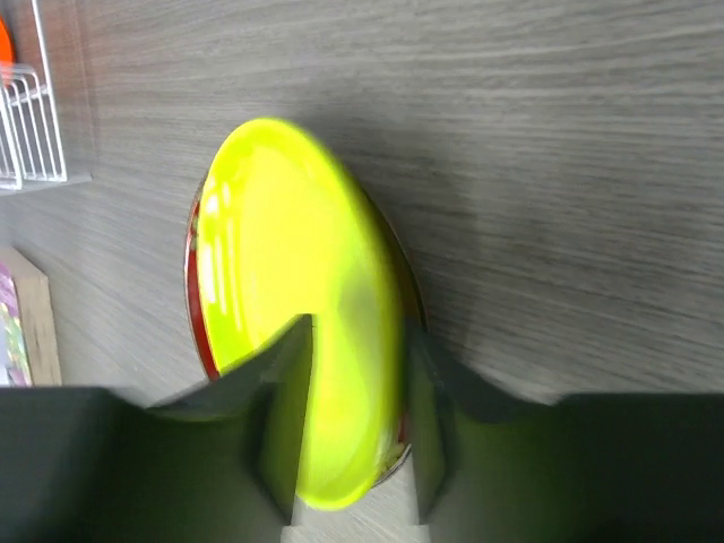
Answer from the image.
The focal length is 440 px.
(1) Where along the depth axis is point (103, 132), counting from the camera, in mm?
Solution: 322 millimetres
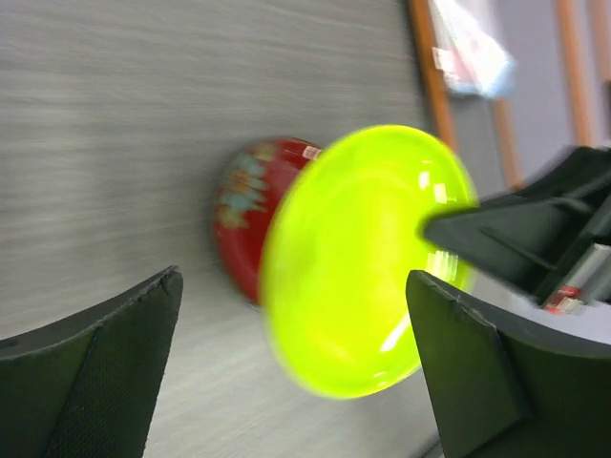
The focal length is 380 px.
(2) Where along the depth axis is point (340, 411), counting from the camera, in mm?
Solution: 370 millimetres
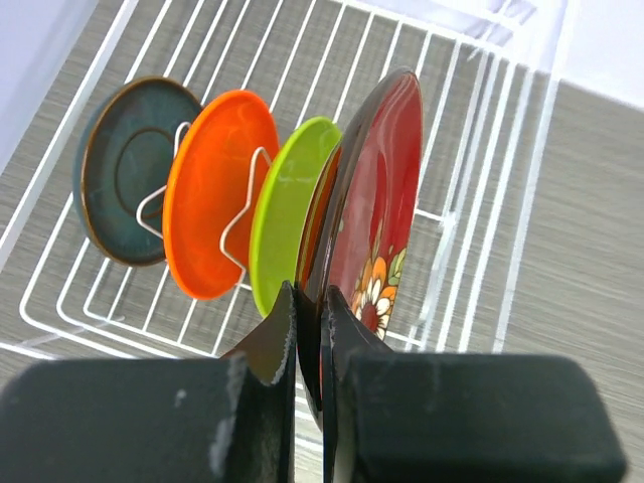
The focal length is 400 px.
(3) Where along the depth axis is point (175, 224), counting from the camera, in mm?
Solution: 232 millimetres
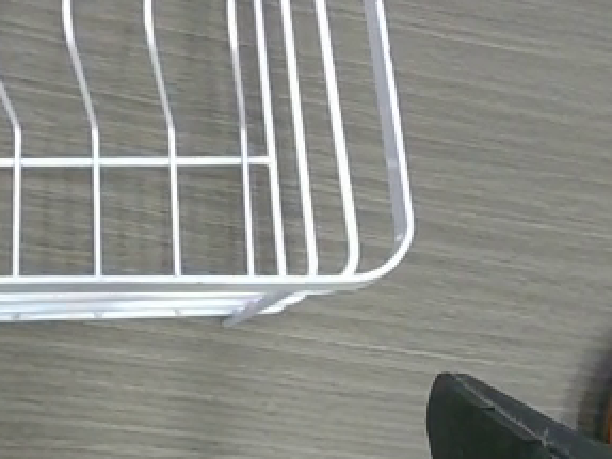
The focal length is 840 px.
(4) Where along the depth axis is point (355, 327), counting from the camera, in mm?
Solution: 353 millimetres
